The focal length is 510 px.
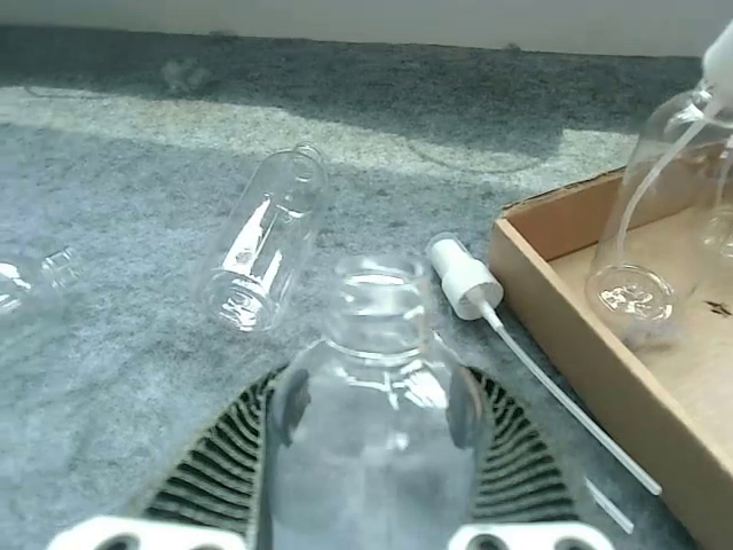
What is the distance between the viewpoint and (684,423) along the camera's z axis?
0.151m

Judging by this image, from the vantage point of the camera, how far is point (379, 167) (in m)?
0.310

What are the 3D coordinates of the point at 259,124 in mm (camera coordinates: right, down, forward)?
(-81, -102, 349)

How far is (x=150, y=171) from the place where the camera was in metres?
0.320

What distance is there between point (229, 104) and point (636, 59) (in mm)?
294

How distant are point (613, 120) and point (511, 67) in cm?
9.1

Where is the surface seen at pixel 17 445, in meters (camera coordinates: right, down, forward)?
(-0.144, 0.067, 0.204)

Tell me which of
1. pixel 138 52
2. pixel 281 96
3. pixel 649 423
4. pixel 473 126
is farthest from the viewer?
pixel 138 52

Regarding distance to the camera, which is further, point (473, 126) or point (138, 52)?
point (138, 52)

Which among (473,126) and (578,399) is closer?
(578,399)

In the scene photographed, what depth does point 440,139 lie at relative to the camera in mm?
326

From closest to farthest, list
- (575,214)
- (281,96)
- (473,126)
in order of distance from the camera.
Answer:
(575,214), (473,126), (281,96)

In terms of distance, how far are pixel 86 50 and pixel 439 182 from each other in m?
0.345

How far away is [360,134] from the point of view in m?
0.335

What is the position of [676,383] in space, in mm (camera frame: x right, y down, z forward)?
(117, 43, 205)

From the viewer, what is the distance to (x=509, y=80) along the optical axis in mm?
367

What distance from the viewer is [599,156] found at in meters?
0.305

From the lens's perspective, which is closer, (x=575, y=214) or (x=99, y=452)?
(x=99, y=452)

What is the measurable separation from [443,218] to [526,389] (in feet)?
0.352

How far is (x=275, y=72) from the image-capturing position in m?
0.396

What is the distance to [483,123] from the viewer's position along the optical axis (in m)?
0.335

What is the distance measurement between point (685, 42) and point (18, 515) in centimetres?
46.9

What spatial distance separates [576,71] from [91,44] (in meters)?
0.402
